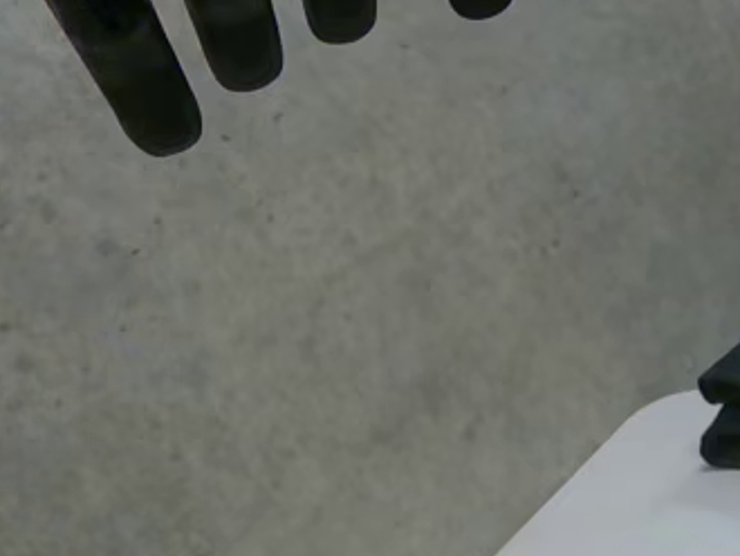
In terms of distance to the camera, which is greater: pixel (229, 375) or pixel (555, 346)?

pixel (555, 346)

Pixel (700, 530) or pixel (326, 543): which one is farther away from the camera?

pixel (326, 543)

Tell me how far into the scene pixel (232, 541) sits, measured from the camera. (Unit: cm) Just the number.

68.3

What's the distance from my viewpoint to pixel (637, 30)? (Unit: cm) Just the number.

114.8

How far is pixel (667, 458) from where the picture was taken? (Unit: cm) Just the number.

77.6

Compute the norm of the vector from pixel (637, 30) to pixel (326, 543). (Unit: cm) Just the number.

79.5

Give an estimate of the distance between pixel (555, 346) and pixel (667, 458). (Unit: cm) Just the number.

18.9

